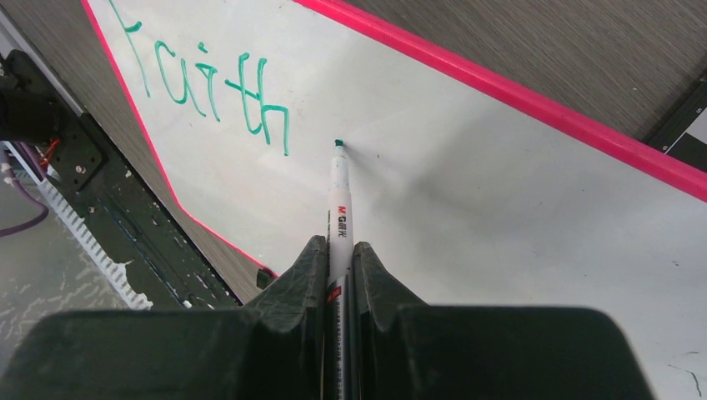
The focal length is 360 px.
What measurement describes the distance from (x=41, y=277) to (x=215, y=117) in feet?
1.501

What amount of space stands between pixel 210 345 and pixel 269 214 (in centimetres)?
26.7

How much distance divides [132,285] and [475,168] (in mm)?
466

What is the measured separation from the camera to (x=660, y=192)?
0.113 metres

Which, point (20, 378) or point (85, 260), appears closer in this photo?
point (20, 378)

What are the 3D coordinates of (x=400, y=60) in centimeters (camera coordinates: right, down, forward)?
(1.9, -5.4, 13.5)

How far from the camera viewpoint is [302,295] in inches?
3.46

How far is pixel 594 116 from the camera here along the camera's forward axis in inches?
12.51

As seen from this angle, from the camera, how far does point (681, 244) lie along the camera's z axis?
121 millimetres

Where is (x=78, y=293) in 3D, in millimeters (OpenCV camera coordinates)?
(-363, 120, 479)

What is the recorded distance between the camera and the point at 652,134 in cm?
30.7

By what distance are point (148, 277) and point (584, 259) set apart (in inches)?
18.36

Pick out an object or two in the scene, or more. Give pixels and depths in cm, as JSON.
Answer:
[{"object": "marker", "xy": [338, 208], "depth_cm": 14.7}]

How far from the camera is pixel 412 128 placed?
15.3 centimetres

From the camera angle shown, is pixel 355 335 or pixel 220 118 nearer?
pixel 355 335

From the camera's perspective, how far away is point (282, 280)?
9.9cm

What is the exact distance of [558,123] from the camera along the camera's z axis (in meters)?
0.116

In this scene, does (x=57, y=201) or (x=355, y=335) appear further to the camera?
(x=57, y=201)
